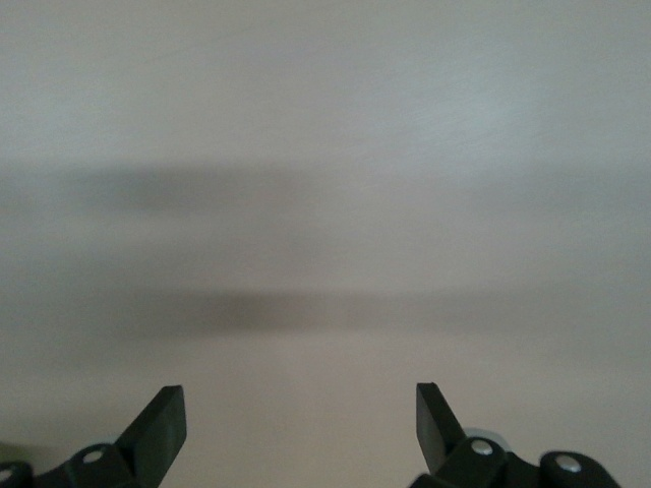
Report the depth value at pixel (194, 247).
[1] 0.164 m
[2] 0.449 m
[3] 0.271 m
3
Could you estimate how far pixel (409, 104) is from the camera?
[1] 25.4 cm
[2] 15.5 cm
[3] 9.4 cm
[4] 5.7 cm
1
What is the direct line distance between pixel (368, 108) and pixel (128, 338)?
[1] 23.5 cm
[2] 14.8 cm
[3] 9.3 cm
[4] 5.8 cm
1
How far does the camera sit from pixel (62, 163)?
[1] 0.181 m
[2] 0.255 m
2
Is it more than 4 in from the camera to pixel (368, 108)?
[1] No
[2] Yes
2
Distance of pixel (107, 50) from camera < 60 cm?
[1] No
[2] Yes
2
